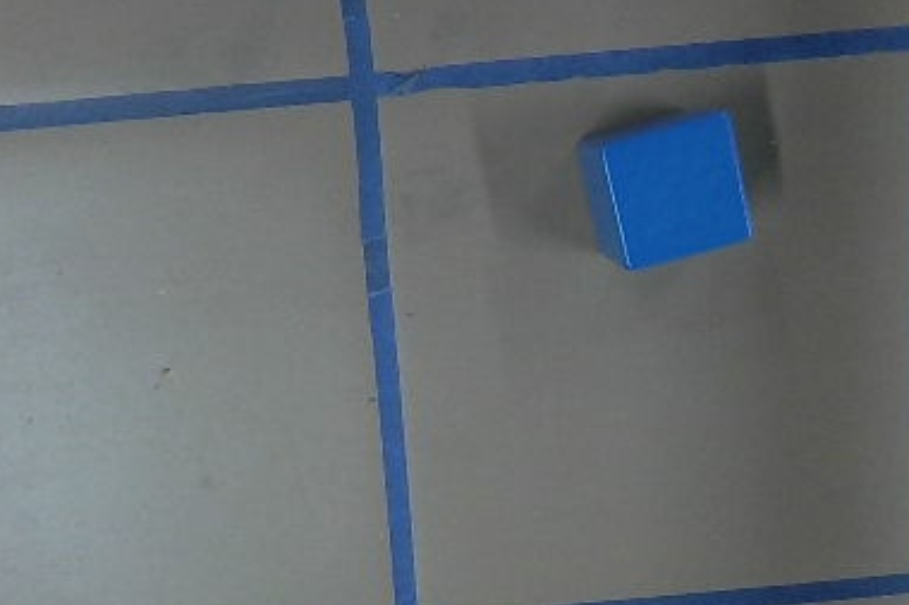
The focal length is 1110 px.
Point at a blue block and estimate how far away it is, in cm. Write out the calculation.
Pixel: (663, 180)
Endpoints: (652, 126), (682, 256)
Size in the image = sqrt((682 - 652)^2 + (256 - 126)^2) = 133 px
Real size: about 4.9 cm
Depth = focal length * real size / size in the image = 1110 * 4.9 / 133 = 40.9 cm
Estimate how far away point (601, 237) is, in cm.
45.1
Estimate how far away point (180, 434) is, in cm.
47.8
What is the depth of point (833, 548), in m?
0.50
